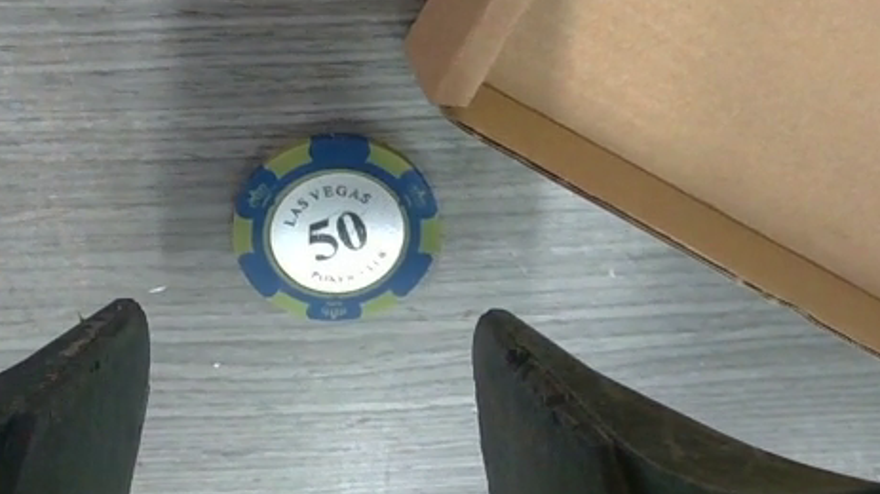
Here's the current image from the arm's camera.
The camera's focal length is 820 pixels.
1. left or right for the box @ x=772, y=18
From what I can see, right.
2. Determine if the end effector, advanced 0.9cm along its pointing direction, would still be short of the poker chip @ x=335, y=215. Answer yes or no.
yes
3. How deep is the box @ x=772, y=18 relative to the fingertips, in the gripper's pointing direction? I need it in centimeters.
3.7cm more.
